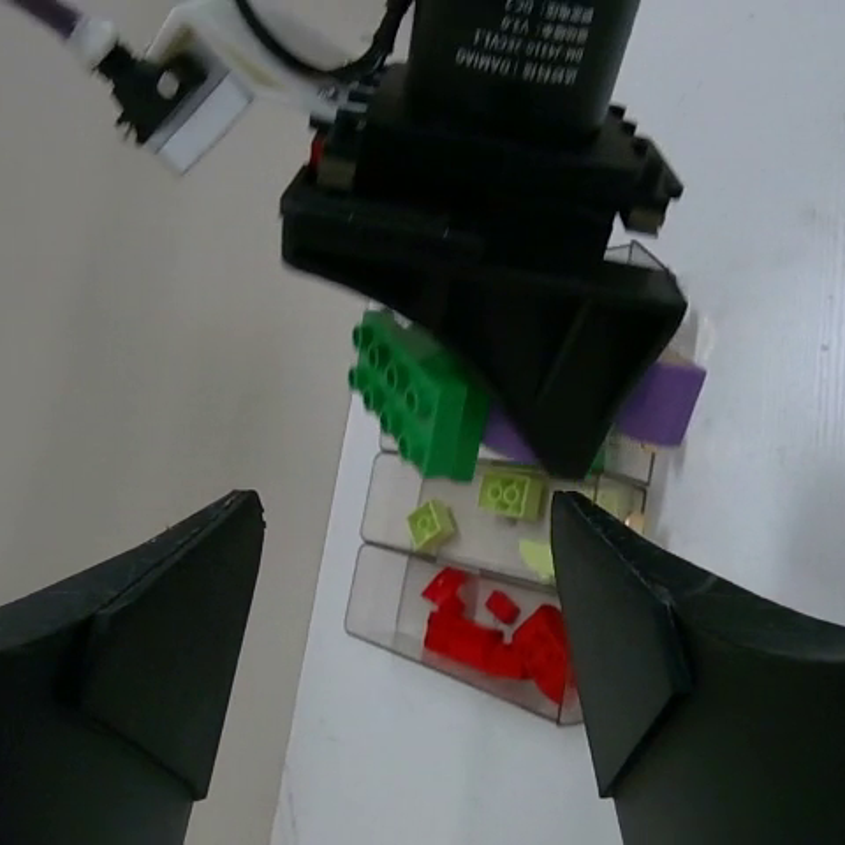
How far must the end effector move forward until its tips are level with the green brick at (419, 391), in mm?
approx. 54 mm

